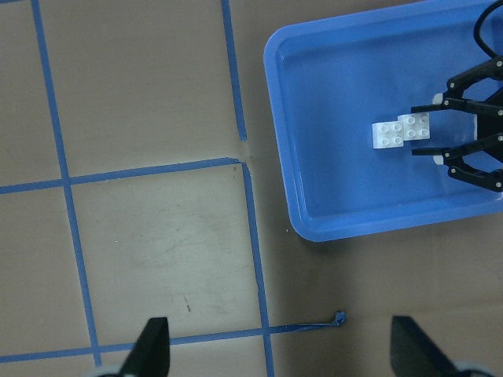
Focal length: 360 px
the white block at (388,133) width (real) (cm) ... 3.7
